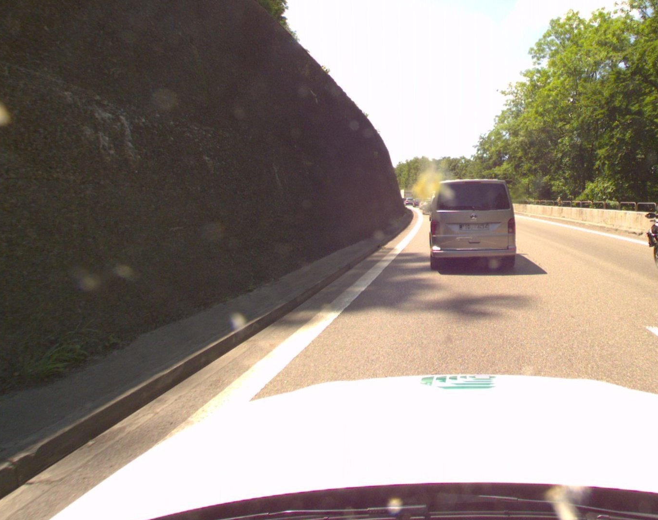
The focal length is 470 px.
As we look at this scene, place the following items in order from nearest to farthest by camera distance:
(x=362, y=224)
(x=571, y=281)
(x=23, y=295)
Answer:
1. (x=23, y=295)
2. (x=571, y=281)
3. (x=362, y=224)

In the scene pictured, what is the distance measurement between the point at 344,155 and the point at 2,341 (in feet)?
48.1

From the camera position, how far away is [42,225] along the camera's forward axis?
4.91m

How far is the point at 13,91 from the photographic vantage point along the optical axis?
4.96 meters

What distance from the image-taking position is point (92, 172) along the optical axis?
5635mm

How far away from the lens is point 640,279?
7.49 meters

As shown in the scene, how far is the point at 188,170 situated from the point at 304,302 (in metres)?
2.50

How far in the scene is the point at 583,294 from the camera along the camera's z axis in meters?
6.76

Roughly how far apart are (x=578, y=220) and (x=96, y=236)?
24.7m

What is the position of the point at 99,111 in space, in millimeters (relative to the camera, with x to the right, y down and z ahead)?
(-2478, -1696, 5967)

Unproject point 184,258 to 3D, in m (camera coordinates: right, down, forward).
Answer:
(-1.71, -0.07, 6.67)

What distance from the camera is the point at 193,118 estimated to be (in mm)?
7809

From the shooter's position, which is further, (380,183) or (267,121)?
(380,183)

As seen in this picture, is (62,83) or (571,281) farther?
(571,281)

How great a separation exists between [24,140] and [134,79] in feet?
6.94

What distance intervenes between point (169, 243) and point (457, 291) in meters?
4.19

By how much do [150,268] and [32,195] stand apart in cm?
145

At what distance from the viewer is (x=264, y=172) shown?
991 cm

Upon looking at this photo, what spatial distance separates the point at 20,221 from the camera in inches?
186

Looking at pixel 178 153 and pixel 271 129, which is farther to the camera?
pixel 271 129

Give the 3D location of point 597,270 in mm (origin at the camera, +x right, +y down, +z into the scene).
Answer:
(5560, 287, 8852)

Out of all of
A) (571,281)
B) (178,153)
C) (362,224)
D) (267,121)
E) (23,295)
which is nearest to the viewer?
(23,295)

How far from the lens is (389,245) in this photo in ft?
52.6
